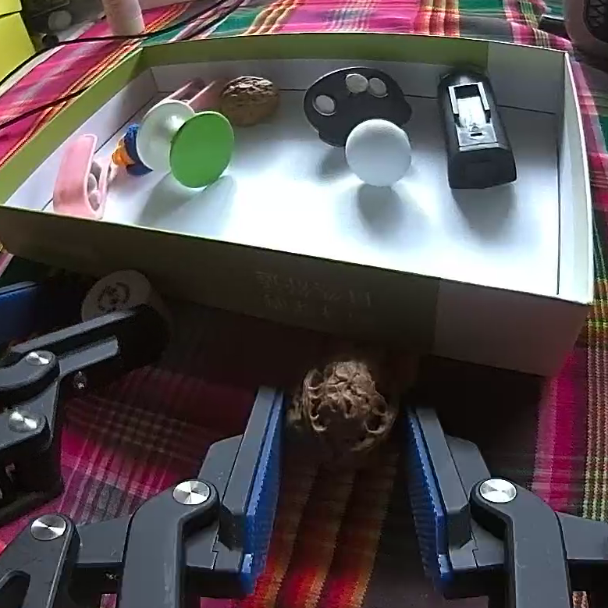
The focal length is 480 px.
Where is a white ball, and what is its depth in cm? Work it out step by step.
Pixel: (378, 145)
Opposite edges: (378, 119), (378, 186)
Size in pixels = 186 - 119 = 67 px
Actual size ~ 2.6 cm
Distance = focal length * actual size / size in pixels = 480 * 2.6 / 67 = 18.6 cm
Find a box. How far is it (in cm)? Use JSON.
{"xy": [364, 268], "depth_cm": 11.6}
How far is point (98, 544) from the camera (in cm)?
6.7
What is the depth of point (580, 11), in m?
0.228
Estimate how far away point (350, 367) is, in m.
0.113
